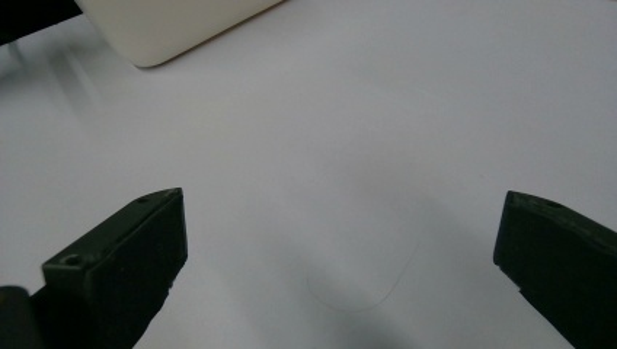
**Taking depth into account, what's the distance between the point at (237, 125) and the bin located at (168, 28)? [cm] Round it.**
15 cm

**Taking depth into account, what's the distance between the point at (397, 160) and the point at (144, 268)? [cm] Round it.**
17 cm

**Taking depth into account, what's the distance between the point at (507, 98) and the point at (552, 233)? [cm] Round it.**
18 cm

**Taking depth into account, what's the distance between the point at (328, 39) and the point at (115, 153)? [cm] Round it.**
22 cm

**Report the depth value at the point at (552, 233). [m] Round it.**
0.07 m

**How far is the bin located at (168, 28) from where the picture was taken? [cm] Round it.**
32 cm

